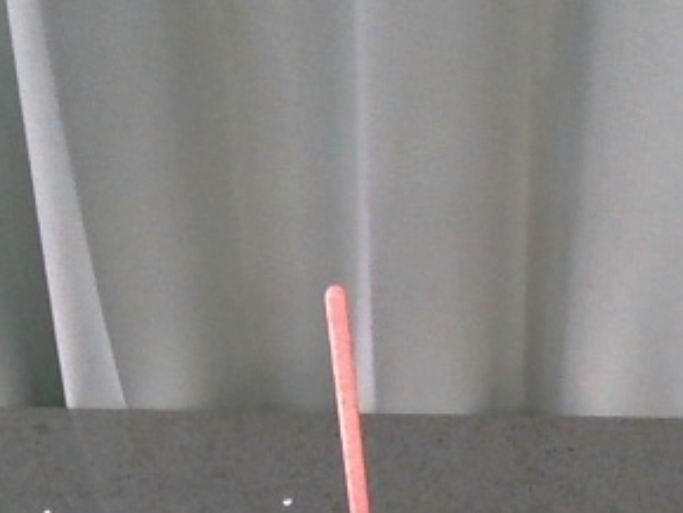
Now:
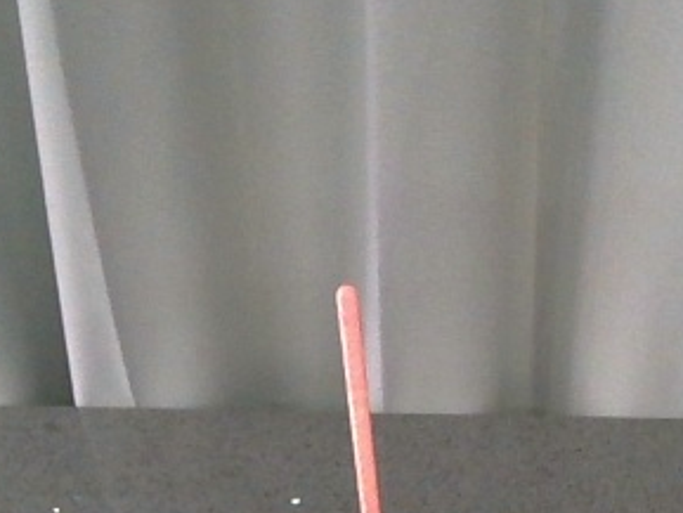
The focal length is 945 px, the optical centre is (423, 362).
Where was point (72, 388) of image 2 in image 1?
[63, 390]
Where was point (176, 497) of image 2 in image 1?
[167, 498]
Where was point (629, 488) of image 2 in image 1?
[621, 487]
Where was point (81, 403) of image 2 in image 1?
[73, 404]
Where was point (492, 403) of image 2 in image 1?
[484, 403]
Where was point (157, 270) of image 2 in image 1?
[148, 271]
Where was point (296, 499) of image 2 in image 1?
[288, 500]
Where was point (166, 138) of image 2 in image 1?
[156, 139]
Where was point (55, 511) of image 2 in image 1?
out of view
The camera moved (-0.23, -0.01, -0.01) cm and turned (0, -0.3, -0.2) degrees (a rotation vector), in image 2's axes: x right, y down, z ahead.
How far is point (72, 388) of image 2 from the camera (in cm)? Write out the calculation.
Same point in image 1: (63, 390)
Lens distortion: small
Corrected for the turn = (63, 390) rotated by (0, 0.3, 0.2) degrees = (69, 389)
Parallax in x = 69 - 72 = -3 px, too small to triangulate
Depth ~ 69.9 cm
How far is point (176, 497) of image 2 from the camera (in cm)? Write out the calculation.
Same point in image 1: (167, 498)
Lens distortion: small
Corrected for the turn = (167, 498) rotated by (0, 0.3, 0.2) degrees = (172, 497)
Parallax in x = 172 - 176 = -4 px, too small to triangulate
Depth ~ 58.0 cm
